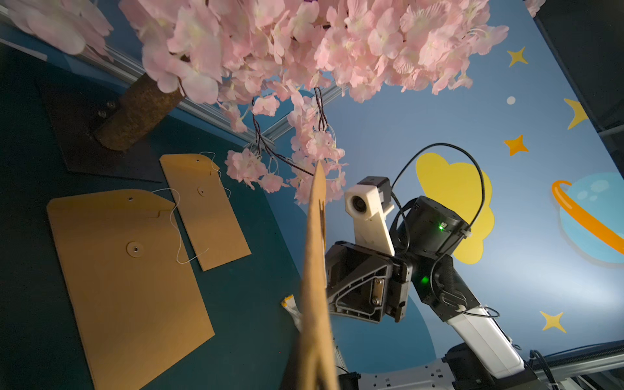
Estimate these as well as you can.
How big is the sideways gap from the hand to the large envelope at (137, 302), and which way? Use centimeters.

For the large envelope at (137, 302): 23.6 centimeters to the left.

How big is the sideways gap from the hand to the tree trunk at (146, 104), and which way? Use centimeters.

For the tree trunk at (146, 104): 23.1 centimeters to the left.

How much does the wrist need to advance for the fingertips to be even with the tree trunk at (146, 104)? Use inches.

About 11.1 inches.

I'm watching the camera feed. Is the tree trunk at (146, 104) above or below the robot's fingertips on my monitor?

In the camera image, the tree trunk at (146, 104) is above the robot's fingertips.

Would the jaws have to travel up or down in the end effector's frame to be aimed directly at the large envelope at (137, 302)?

To aim directly at the large envelope at (137, 302), the end effector must shift, in its own frame, down.

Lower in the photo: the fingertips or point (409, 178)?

In the photo, the fingertips appear lower than point (409, 178).

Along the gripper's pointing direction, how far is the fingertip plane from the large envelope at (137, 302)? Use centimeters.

15.5 centimeters or so.

